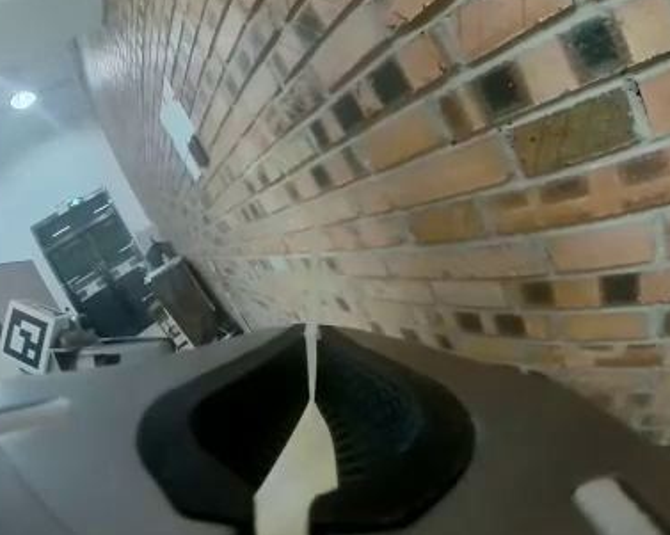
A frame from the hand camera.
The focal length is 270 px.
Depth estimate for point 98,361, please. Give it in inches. 9.0 inches
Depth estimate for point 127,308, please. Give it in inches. 188.9 inches
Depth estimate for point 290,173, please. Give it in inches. 18.7 inches
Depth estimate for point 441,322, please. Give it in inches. 18.3 inches
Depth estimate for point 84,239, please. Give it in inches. 165.4 inches
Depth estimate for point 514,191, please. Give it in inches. 9.5 inches
